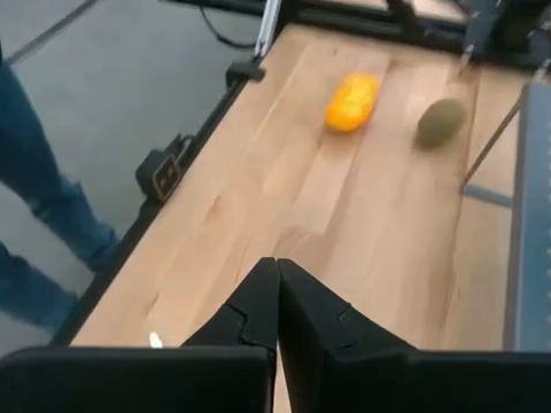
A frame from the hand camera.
* **distance camera to pixel column 142, row 176:** 0.410 m
* **range to pixel column 280, row 219:** 0.441 m
* **pixel column 280, row 219 → pixel column 471, row 308 length:** 0.216 m
* **farther object (pixel column 139, row 132 | pixel column 471, row 308):** Pixel column 139, row 132
* **lens-to-pixel column 246, row 84 distance:** 0.583 m
